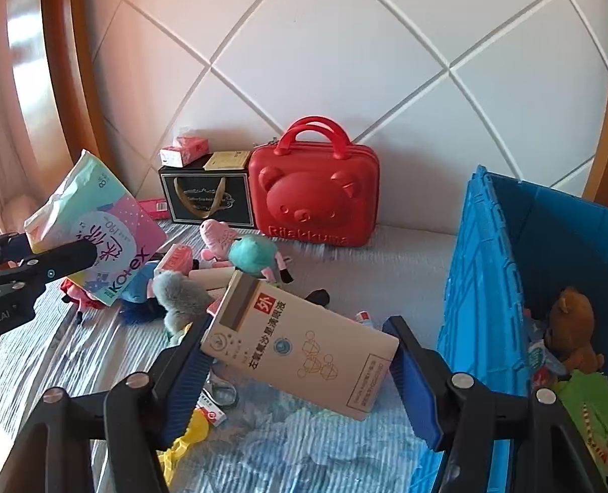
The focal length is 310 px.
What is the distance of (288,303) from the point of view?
0.329 feet

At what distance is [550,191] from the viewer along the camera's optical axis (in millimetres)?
406

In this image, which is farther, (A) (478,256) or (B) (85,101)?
(B) (85,101)

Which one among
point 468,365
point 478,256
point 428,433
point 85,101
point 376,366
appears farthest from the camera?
point 85,101

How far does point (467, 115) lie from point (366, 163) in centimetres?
29.5

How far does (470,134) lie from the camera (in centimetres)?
64.8

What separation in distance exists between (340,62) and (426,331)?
62.5cm

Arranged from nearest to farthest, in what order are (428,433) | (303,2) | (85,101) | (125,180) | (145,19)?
(428,433)
(303,2)
(145,19)
(85,101)
(125,180)

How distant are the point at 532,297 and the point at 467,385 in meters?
0.620

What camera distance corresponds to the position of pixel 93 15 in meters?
0.629

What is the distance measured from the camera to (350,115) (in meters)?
0.710

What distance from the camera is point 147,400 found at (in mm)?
68

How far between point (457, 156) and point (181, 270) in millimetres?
705

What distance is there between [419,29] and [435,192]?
0.423 meters

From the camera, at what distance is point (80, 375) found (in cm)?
47.7

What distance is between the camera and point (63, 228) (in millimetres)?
147

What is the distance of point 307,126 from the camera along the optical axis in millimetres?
640

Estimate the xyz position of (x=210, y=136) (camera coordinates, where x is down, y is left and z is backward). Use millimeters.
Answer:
(-324, 274, -842)

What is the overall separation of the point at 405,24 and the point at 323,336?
2.359 ft

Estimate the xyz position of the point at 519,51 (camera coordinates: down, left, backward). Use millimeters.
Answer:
(-447, -504, -479)

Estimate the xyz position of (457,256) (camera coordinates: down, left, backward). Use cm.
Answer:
(1.8, -25.2, -46.5)

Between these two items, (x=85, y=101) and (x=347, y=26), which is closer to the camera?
(x=347, y=26)

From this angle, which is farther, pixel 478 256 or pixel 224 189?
pixel 224 189
